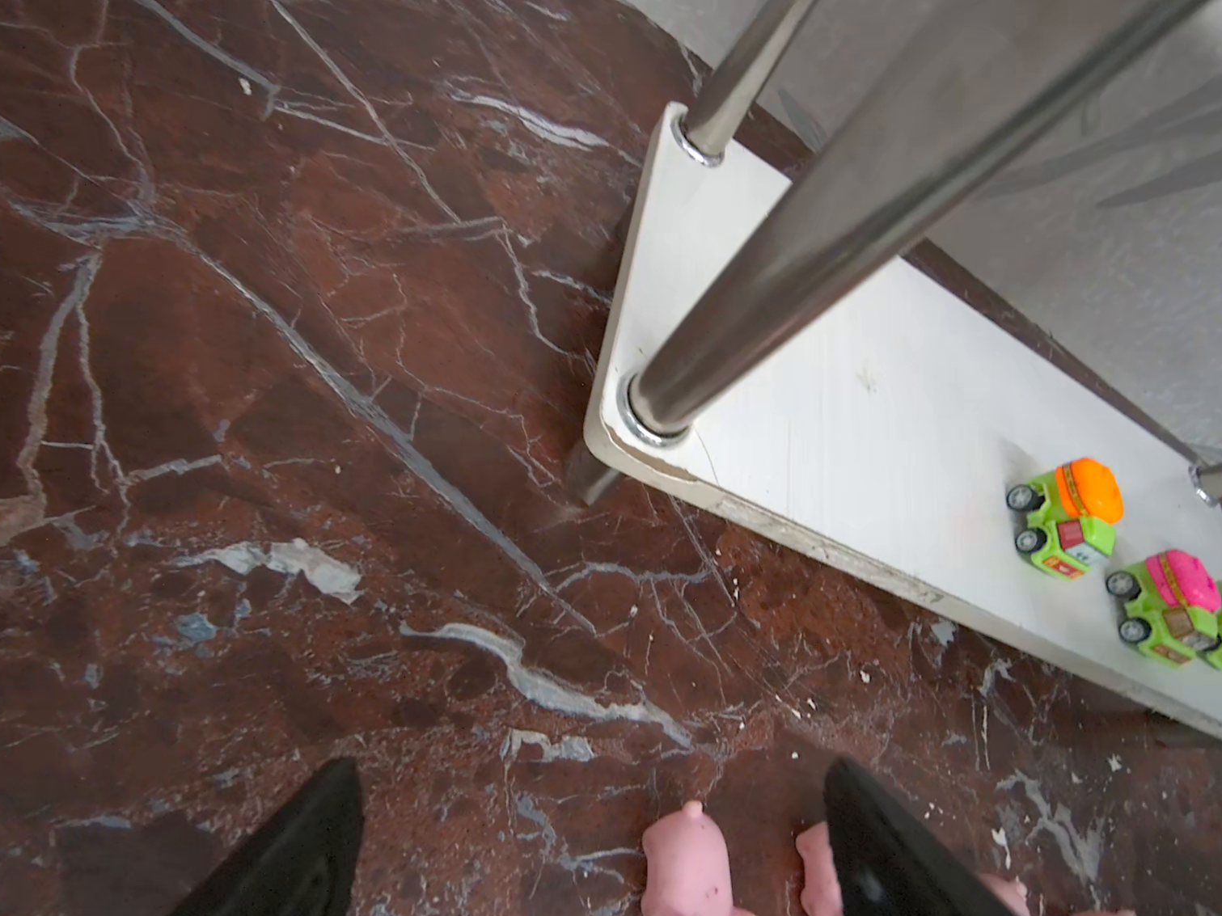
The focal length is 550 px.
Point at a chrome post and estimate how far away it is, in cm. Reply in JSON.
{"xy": [998, 65], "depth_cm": 9.1}
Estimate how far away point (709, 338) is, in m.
0.158
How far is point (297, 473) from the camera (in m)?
0.201
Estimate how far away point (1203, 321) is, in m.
0.548
